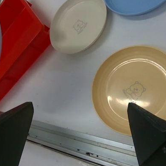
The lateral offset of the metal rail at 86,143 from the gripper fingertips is 0.7 centimetres right.
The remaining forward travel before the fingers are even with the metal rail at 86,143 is 7.5 centimetres.
